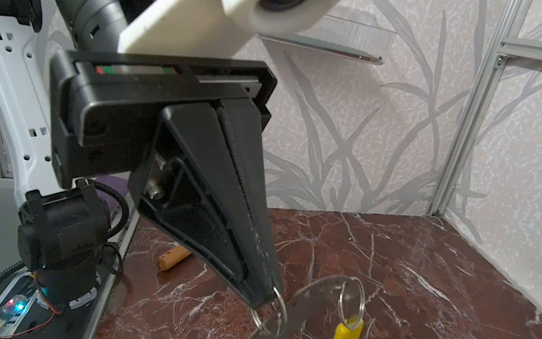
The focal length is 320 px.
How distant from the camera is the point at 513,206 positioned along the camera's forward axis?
648 millimetres

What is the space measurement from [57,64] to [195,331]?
0.379 metres

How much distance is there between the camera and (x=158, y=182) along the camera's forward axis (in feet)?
0.486

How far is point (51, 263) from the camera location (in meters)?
0.355

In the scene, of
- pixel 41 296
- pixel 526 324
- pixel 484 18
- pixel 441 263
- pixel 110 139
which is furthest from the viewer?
pixel 484 18

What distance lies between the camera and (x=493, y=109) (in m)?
0.715

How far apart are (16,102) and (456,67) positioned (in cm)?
80.1

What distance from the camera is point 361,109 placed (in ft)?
2.392

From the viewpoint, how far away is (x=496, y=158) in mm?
698

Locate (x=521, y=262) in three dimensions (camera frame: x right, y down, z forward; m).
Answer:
(0.505, 0.176, 0.620)

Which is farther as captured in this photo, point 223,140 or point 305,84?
point 305,84

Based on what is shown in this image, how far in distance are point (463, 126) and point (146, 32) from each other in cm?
81.7

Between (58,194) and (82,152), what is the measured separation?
0.930ft

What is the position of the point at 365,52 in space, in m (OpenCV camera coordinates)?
(0.175, -0.200, 0.584)

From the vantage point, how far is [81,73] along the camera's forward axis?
0.111m

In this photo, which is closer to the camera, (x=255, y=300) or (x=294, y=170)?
(x=255, y=300)

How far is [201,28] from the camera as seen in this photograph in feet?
0.402

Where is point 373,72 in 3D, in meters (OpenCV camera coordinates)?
(0.227, -0.199, 0.698)

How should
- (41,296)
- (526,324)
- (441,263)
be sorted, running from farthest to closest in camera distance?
1. (441,263)
2. (526,324)
3. (41,296)

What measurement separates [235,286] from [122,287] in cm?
39.5

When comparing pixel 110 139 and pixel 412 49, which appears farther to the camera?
pixel 412 49

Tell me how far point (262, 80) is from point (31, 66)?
0.333 metres

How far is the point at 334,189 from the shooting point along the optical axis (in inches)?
31.68
